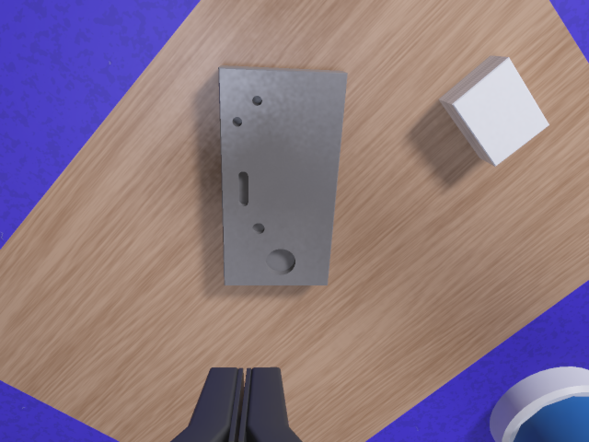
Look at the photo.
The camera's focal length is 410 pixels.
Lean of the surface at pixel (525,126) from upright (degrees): 90
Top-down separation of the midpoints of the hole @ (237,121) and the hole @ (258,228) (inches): 2
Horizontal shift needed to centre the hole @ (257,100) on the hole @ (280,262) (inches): 3
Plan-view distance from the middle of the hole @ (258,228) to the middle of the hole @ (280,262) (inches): 1
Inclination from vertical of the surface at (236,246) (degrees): 90
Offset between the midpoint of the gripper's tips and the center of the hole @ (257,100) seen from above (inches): 2
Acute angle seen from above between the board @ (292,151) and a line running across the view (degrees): 87
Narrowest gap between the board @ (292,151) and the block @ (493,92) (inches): 2
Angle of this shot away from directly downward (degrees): 25
